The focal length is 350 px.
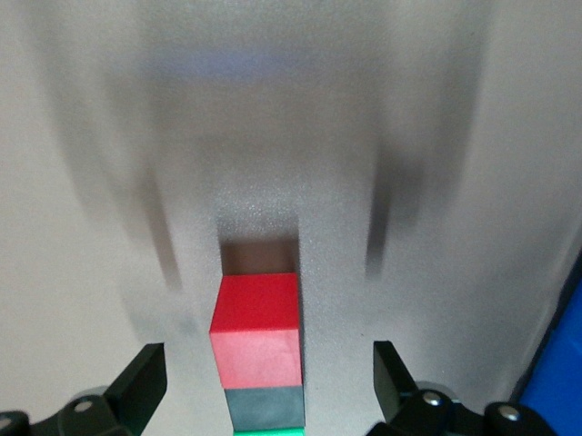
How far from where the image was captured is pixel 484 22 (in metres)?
0.118

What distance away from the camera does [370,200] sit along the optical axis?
5.90 inches

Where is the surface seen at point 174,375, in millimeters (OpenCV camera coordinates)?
(-69, 90, 201)

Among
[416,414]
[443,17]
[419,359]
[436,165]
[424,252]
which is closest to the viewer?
[416,414]

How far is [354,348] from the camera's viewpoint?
0.196 metres

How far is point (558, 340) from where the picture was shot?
0.185m

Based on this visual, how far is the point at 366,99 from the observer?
0.129m

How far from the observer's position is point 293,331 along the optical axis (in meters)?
0.137

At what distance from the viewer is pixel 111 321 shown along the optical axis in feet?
0.587

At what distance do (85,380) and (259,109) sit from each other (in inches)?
7.30

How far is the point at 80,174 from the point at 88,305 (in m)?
0.071

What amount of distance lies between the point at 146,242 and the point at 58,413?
0.072 m

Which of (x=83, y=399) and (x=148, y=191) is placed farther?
(x=148, y=191)

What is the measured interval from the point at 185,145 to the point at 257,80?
1.47 inches

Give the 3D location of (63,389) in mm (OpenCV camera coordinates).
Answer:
(-135, 100, 204)

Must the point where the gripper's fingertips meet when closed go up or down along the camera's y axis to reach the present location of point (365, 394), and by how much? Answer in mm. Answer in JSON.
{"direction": "down", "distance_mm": 49}

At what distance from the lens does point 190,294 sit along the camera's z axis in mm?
172

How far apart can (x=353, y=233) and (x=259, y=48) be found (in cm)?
8.5

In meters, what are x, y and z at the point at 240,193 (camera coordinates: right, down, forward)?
(-0.022, -0.011, 0.146)

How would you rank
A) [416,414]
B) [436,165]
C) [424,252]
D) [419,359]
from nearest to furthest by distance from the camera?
[416,414] → [436,165] → [424,252] → [419,359]

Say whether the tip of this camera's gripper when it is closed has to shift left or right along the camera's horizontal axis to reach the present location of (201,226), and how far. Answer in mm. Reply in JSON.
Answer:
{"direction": "left", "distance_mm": 29}

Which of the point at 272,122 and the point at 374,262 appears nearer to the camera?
the point at 272,122

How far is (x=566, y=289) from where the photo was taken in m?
0.179

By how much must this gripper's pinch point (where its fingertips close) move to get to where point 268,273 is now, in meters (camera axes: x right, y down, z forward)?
(-0.001, -0.034, 0.003)

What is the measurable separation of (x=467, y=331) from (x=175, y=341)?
0.160 m

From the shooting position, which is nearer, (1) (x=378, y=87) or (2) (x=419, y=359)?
(1) (x=378, y=87)

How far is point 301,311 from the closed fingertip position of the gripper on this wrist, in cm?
2.6
